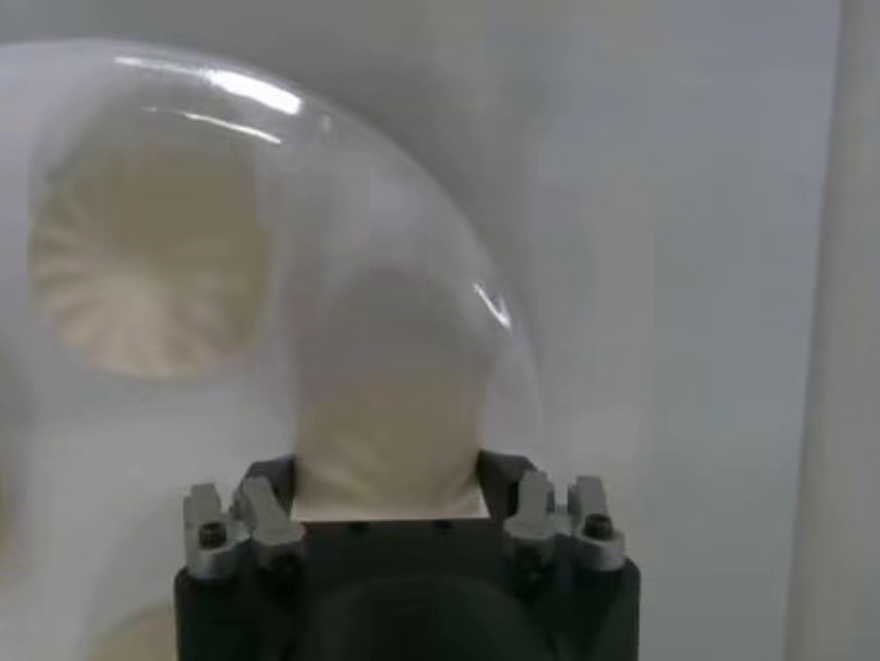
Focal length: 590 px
Give me the width of the cream-white round dough bun at pixel (148, 250), please. Reply in plain English. Answer: Width-wise, the cream-white round dough bun at pixel (148, 250) comes in at 8.5 cm.
In this picture, how far from the camera is the cream-white round dough bun at pixel (148, 250)? Reply in plain English. Answer: In this image, the depth of the cream-white round dough bun at pixel (148, 250) is roughly 22.8 cm.
